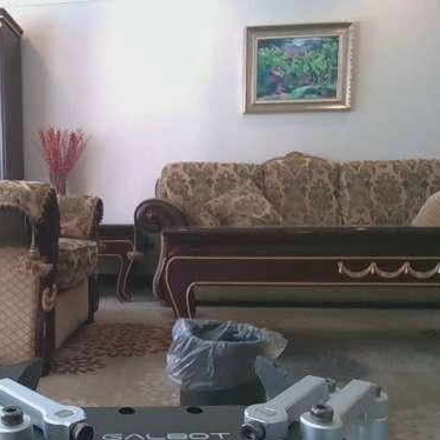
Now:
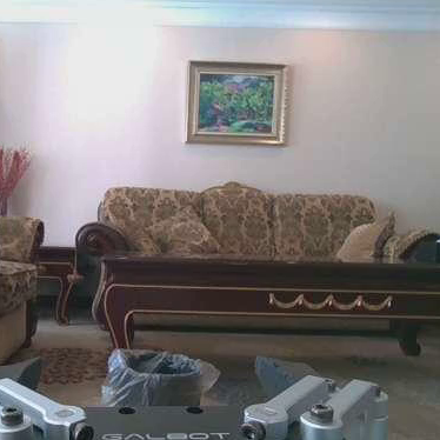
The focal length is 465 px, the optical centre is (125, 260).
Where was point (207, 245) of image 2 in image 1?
[269, 218]
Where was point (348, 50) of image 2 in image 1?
out of view
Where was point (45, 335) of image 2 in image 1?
[107, 311]
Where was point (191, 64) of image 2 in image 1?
[247, 30]
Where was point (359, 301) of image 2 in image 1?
[439, 269]
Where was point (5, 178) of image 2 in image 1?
[62, 159]
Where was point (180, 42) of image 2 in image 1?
[236, 8]
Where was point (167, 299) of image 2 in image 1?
[229, 270]
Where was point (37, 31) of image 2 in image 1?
[88, 9]
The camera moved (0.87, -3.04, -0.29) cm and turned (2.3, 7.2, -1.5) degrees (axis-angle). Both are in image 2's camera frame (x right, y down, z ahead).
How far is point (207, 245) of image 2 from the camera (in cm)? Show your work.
In image 1: (269, 218)
Lens distortion: small
With the camera's turn undone = (269, 218) rotated by (-2.3, -7.2, 1.5) degrees = (208, 241)
Disparity in y = 241 - 245 = -4 px, too small to triangulate
Depth by eye ≈ 310.8 cm
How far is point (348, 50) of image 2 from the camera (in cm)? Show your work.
In image 1: out of view, so can't triangulate
Depth by eye ≈ 359.5 cm
